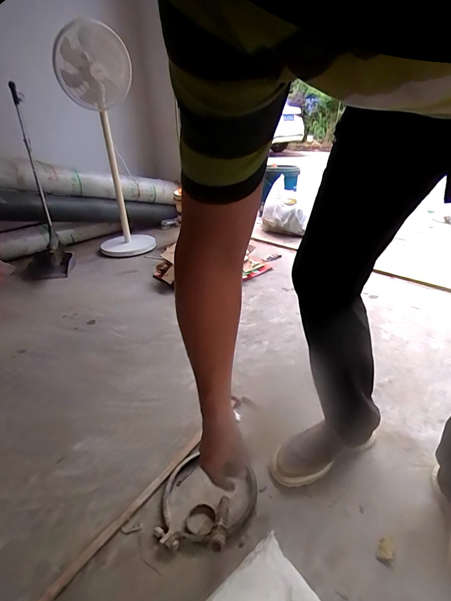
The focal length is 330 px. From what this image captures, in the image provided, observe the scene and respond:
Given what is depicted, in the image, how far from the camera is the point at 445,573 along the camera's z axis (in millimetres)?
570

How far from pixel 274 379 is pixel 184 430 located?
0.350 m

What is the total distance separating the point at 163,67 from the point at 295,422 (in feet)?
7.520

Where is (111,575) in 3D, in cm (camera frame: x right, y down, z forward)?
(-20.1, 48.4, 57.6)

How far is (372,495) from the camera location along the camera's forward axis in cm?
68.9

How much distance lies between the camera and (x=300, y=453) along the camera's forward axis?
2.369ft

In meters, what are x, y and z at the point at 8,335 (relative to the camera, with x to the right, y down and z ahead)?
(-0.826, 0.133, 1.243)

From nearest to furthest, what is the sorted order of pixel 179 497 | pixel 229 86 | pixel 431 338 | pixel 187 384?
pixel 229 86
pixel 179 497
pixel 187 384
pixel 431 338

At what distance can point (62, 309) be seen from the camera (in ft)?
4.398

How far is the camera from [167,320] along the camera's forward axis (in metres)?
1.215

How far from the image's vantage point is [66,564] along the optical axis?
0.590 meters

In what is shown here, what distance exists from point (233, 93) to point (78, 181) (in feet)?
5.746

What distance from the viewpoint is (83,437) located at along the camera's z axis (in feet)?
2.715

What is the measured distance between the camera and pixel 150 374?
1.015 m

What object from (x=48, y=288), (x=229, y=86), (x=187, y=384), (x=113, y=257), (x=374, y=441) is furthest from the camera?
(x=113, y=257)

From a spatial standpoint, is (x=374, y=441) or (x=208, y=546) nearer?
(x=208, y=546)

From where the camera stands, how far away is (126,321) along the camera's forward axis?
124.1 centimetres

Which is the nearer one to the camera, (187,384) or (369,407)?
(369,407)

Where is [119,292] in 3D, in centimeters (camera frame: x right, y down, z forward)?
(-51.3, -3.7, 158.7)

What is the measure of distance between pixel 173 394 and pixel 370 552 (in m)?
0.573

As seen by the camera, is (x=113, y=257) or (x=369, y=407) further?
(x=113, y=257)

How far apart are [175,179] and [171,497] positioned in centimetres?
202.0

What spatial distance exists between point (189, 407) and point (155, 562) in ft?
1.134
